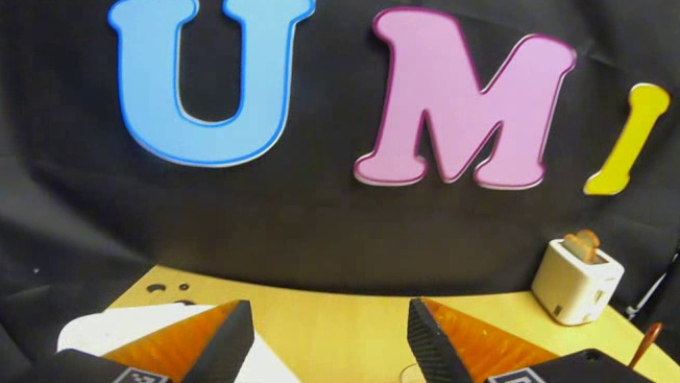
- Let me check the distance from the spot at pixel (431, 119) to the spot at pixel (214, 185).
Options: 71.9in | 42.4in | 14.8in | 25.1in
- 14.8in
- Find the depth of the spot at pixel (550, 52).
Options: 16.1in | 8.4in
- 16.1in
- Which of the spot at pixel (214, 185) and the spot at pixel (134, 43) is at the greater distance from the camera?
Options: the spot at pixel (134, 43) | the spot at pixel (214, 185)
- the spot at pixel (214, 185)
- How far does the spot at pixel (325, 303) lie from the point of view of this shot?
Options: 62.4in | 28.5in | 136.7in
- 28.5in
